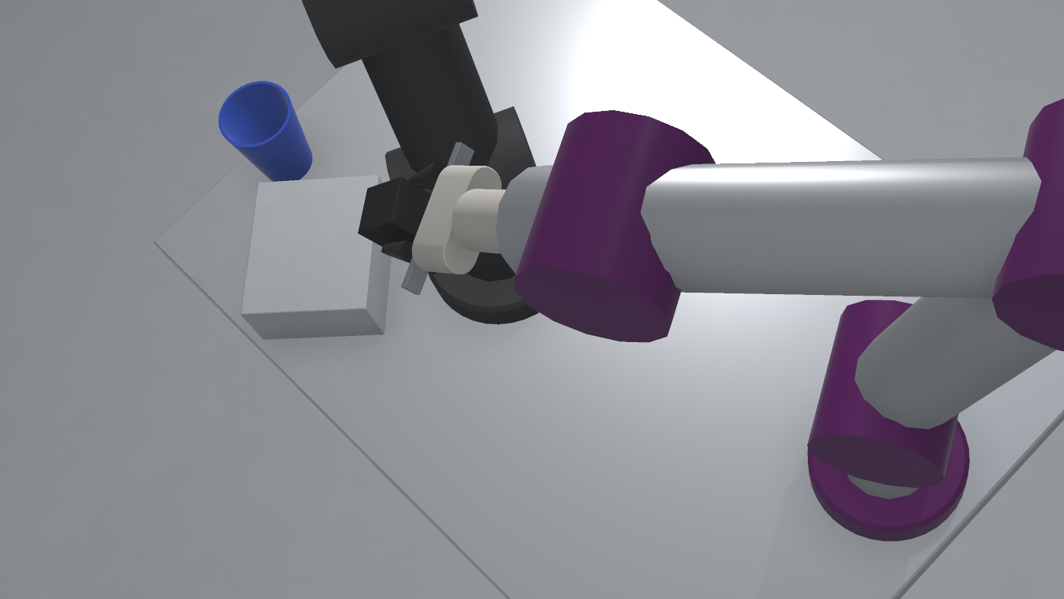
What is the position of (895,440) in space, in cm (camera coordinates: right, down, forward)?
(25.5, 9.9, 104.0)

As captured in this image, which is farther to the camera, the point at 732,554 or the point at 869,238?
the point at 732,554

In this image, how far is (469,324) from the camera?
1.39 meters

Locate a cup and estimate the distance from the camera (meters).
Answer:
(261,122), 1.485 meters

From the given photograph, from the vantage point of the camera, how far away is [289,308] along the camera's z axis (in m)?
1.37

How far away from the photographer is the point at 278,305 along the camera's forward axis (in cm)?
137.2

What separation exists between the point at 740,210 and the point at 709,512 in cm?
49.3

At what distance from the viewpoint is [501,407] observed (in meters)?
1.35

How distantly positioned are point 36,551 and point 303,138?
3.069 feet

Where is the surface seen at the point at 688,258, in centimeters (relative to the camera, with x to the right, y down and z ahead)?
(9.0, -2.4, 85.9)

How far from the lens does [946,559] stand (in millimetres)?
1840

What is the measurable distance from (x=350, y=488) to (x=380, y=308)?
695 millimetres

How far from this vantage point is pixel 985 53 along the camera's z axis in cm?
212.1

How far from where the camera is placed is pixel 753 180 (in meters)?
0.85

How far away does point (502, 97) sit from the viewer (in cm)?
149.2

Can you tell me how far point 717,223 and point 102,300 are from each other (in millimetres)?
1589

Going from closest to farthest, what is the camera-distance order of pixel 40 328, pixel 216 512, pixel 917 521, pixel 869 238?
pixel 869 238 → pixel 917 521 → pixel 216 512 → pixel 40 328

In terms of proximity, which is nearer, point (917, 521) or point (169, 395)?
point (917, 521)
